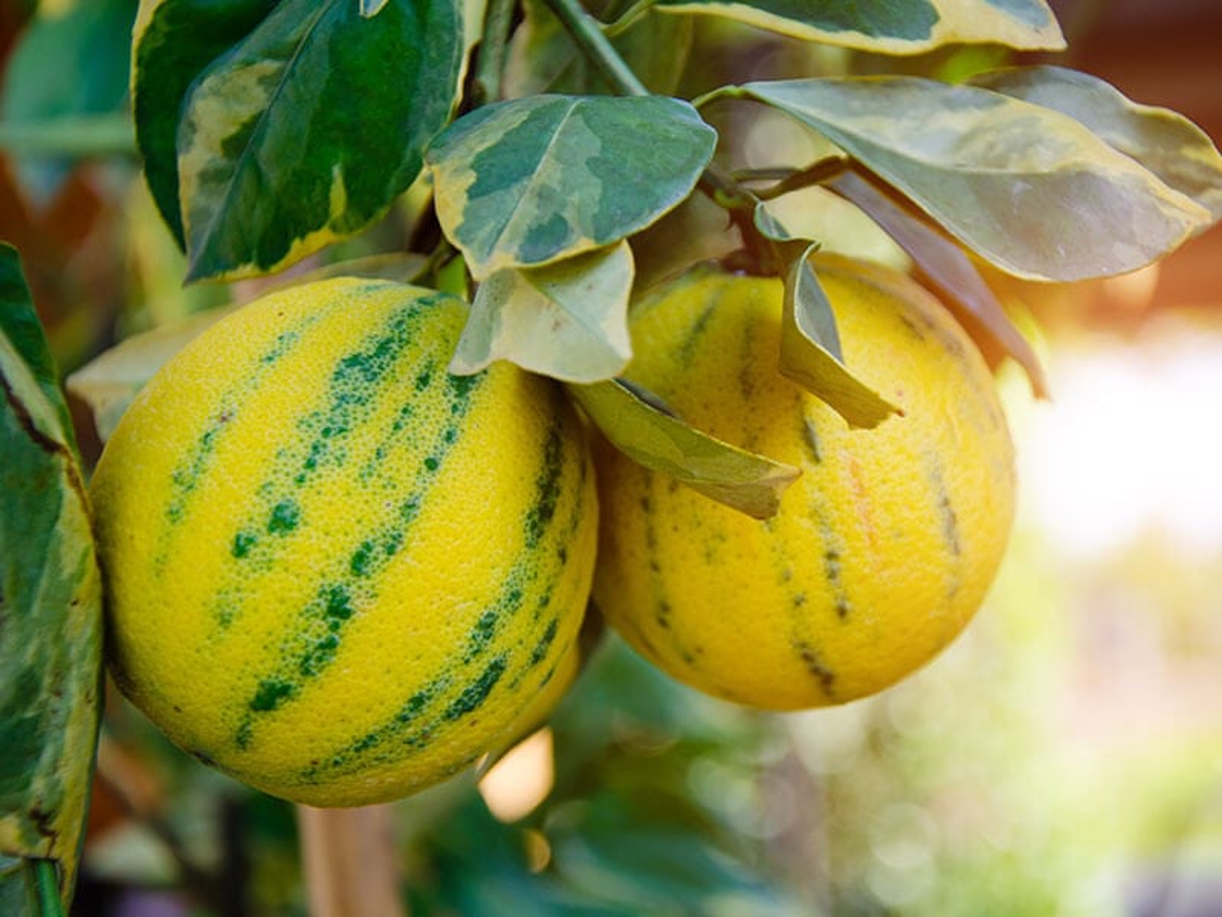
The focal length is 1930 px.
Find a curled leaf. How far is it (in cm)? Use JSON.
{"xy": [685, 450], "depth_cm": 26.7}
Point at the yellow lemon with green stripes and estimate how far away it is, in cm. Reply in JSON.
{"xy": [344, 544], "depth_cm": 27.2}
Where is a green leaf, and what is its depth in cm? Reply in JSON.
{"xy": [996, 173], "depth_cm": 28.8}
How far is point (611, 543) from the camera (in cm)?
32.2
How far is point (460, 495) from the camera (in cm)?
27.9
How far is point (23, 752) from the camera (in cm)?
26.3
